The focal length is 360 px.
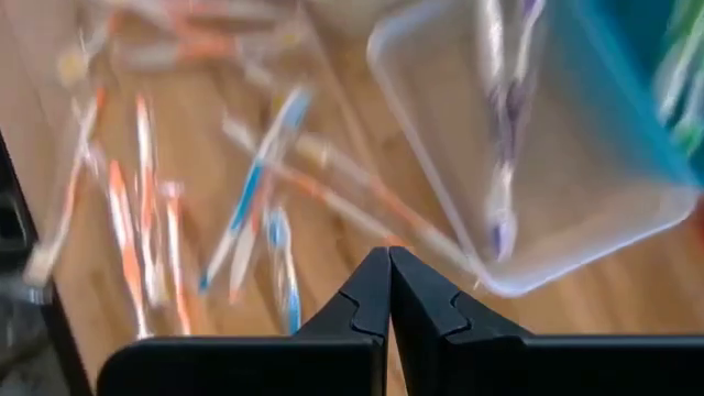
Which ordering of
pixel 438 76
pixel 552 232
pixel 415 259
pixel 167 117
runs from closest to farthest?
1. pixel 415 259
2. pixel 552 232
3. pixel 438 76
4. pixel 167 117

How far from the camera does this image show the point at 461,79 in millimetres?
277

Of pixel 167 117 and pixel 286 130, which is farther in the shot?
pixel 167 117

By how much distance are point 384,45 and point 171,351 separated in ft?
0.844

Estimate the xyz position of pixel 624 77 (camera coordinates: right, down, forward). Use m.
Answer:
(0.156, -0.071, 0.207)

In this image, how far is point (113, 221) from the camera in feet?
1.015

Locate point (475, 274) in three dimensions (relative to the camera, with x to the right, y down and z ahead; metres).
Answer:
(0.088, 0.058, 0.267)

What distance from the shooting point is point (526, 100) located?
236 mm

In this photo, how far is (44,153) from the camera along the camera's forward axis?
0.327 m

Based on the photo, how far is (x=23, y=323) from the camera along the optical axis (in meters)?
0.327

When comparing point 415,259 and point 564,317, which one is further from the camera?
point 564,317

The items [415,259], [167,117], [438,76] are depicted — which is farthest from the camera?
[167,117]

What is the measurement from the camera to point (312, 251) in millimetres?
289

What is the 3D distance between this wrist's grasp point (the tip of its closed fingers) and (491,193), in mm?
167

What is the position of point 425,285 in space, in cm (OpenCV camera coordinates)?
(1.4, 1.9, 7.7)

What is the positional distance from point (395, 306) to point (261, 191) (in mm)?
225

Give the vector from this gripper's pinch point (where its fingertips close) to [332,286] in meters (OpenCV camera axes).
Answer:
(-0.031, 0.053, 0.176)

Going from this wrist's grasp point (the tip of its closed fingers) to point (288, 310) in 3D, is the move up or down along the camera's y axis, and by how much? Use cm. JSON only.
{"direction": "down", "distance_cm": 7.3}

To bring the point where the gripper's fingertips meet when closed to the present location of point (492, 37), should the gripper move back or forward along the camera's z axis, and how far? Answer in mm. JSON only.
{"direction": "forward", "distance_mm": 104}

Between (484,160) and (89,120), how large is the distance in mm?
345

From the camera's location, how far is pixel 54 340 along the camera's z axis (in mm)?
320

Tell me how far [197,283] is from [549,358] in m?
0.312

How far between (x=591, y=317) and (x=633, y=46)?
0.193 meters

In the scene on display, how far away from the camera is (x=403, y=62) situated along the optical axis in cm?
28.5

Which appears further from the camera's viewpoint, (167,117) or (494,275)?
(167,117)

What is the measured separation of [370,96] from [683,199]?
20.9 cm

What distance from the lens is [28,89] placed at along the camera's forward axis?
0.334 m
